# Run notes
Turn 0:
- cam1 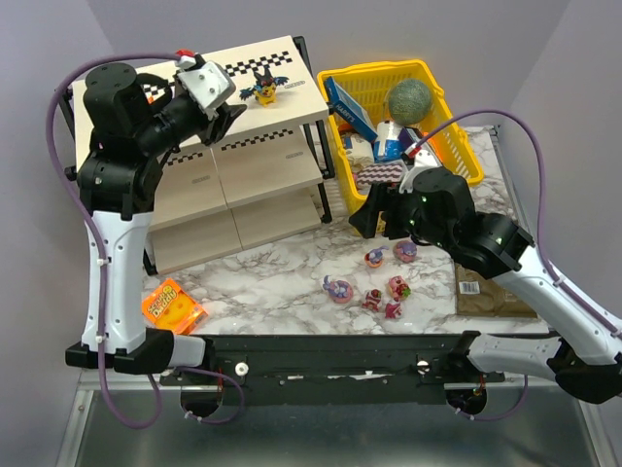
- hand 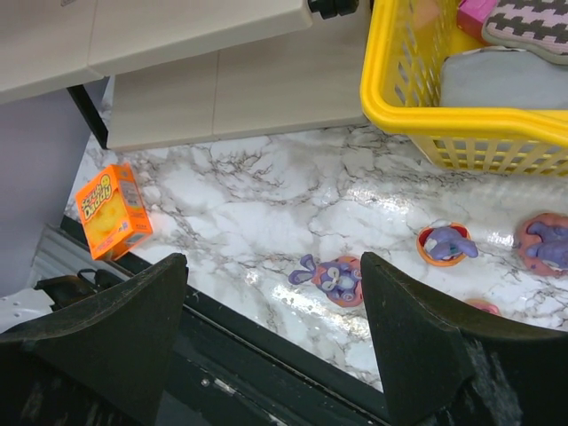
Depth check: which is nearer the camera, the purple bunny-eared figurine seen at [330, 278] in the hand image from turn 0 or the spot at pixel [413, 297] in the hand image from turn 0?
the spot at pixel [413, 297] in the hand image from turn 0
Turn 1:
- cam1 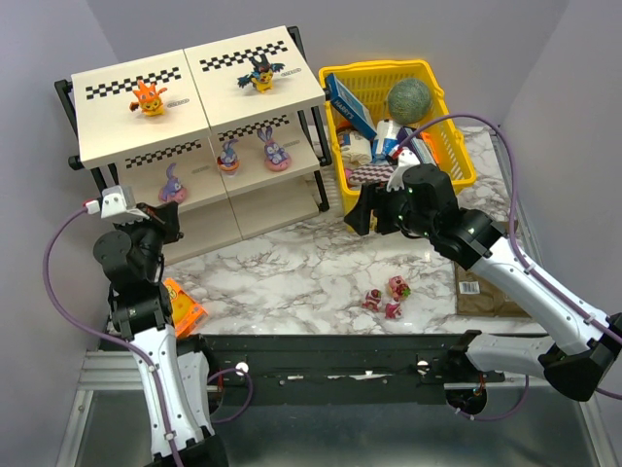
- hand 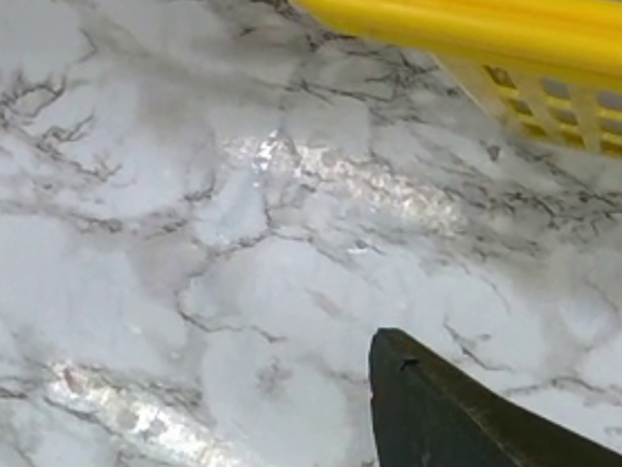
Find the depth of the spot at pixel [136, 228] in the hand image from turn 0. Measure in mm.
around 561 mm
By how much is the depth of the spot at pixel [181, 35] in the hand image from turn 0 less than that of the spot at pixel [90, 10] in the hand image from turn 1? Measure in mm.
164 mm
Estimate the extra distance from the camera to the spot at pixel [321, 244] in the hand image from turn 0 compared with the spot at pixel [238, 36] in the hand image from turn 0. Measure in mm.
around 182 mm
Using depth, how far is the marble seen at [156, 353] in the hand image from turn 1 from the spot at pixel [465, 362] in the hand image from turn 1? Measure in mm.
around 146 mm
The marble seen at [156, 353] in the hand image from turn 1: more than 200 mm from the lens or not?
yes
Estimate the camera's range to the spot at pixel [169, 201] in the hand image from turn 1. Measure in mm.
around 434 mm
